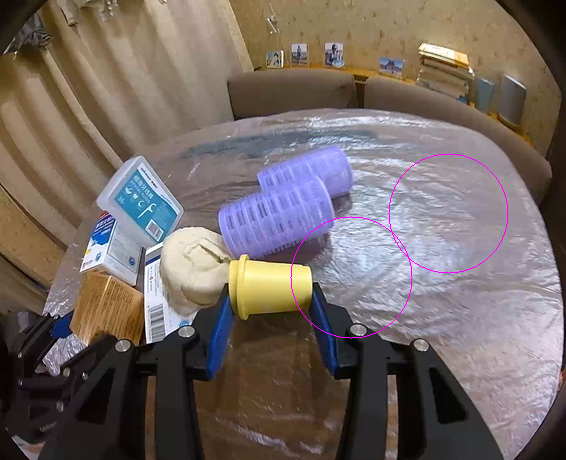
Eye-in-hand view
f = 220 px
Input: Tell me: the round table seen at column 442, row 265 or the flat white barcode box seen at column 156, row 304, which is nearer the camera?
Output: round table
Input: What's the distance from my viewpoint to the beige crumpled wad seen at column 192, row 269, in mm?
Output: 126
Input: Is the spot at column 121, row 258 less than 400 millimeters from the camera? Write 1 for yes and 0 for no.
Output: 1
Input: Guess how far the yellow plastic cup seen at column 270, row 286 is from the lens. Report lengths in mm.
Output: 107
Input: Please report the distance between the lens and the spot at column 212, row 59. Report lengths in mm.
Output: 1012
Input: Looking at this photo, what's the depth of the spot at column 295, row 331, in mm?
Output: 125
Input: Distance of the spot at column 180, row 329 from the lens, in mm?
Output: 74
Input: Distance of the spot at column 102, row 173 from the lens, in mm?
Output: 910
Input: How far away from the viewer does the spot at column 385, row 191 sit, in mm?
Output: 164
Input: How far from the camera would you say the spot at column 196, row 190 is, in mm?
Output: 229
